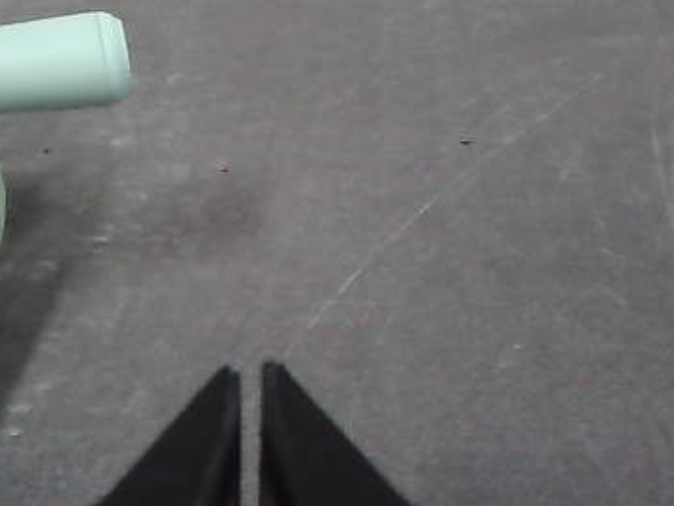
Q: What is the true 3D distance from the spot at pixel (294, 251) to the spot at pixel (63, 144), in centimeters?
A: 16.4 centimeters
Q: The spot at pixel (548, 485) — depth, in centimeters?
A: 27.5 centimeters
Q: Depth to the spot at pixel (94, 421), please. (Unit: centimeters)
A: 29.2 centimeters
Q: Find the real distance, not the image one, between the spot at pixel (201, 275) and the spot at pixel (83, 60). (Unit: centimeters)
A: 11.6 centimeters
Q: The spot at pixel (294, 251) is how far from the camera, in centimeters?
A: 37.4 centimeters
